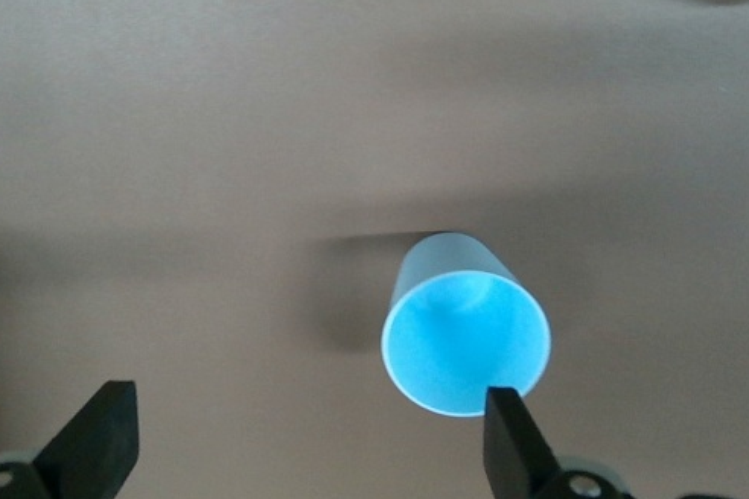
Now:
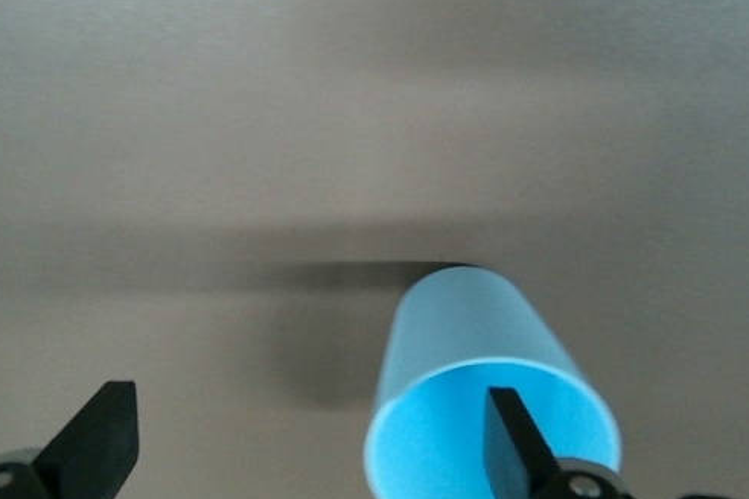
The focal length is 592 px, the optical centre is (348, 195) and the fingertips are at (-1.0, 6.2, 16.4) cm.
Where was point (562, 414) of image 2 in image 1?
[516, 325]
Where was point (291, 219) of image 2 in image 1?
[320, 206]
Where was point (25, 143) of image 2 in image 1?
[127, 162]
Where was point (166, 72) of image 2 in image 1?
[228, 105]
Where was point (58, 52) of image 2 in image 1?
[152, 96]
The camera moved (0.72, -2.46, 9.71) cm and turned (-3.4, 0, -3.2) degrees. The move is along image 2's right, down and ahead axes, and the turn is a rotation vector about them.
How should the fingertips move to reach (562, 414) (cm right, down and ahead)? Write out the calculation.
In image 1: (516, 325)
Lens distortion: small
Without the rotation = (516, 325) rotated by (3.4, 0, 3.2) degrees = (508, 298)
Disparity in y = 298 - 414 = -116 px
Pixels from centre = 298 - 195 = 103 px
Depth = (focal length * move down - pixels from centre * move ahead) / disparity = (592 * (-2.46) - 103 * 9.71) / (-116) = (-1456.32 - 1000.13) / (-116) = -2456.45 / (-116) = 21.2 cm
Right of the camera = (x - centre x) * depth / focal length = (562 - 348) * 21.2 / 592 = 7.7 cm
Down from the camera = (y - centre y) * depth / focal length = (414 - 195) * 21.2 / 592 = 7.8 cm
From the fingertips = (right, down, depth) - fingertips = (7.7, 7.8, 21.2) - (-1.0, 6.2, 16.4) = (8.7, 1.6, 4.8) cm
Between the fingers? no
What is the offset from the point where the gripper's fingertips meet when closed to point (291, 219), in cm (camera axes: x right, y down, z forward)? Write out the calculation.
In image 1: (320, 206)
Lens distortion: small
Without the rotation = (320, 206) rotated by (3.4, 0, 3.2) degrees = (320, 169)
Disparity in y = 169 - 219 = -50 px
Pixels from centre = 169 - 195 = -26 px
Depth = (focal length * move down - pixels from centre * move ahead) / disparity = (592 * (-2.46) - (-26) * 9.71) / (-50) = (-1456.32 - (-252.46)) / (-50) = -1203.86 / (-50) = 24.1 cm
Right of the camera = (x - centre x) * depth / focal length = (291 - 348) * 24.1 / 592 = -2.3 cm
Down from the camera = (y - centre y) * depth / focal length = (219 - 195) * 24.1 / 592 = 1.0 cm
From the fingertips = (right, down, depth) - fingertips = (-2.3, 1.0, 24.1) - (-1.0, 6.2, 16.4) = (-1.3, -5.2, 7.7) cm
Between the fingers? no
